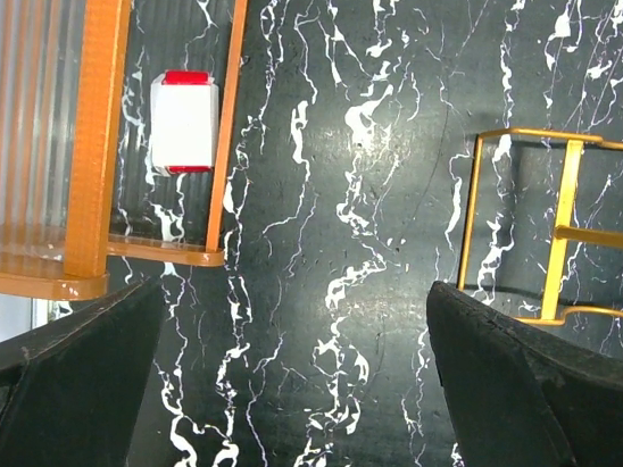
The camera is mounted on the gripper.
Estimate how far from the lens the spot at (398, 449) is. Use a full sentence. Answer: From the lens, the spot at (398, 449) is about 421 mm away.
Which has the lower depth value, the spot at (49, 410) or the spot at (225, 266)? Use a full sentence. Answer: Depth-wise, of the spot at (49, 410) and the spot at (225, 266), the nearer is the spot at (49, 410).
Next: the spot at (94, 382) or the spot at (42, 53), which is closer to the camera? Use a full sentence. Answer: Of the spot at (94, 382) and the spot at (42, 53), the one in front from the camera's view is the spot at (94, 382).
how far away is the spot at (224, 328) from the camera in this shot
Use a full sentence. Answer: Seen from the camera, the spot at (224, 328) lies at a depth of 400 mm.
What's the distance between the spot at (398, 449) and the spot at (225, 266)? Use a full sentence. Answer: The actual distance between the spot at (398, 449) and the spot at (225, 266) is close to 237 mm.
Please give distance of the spot at (608, 83) from the spot at (49, 410). Use a full sentence. Answer: The real-world distance between the spot at (608, 83) and the spot at (49, 410) is approximately 459 mm.
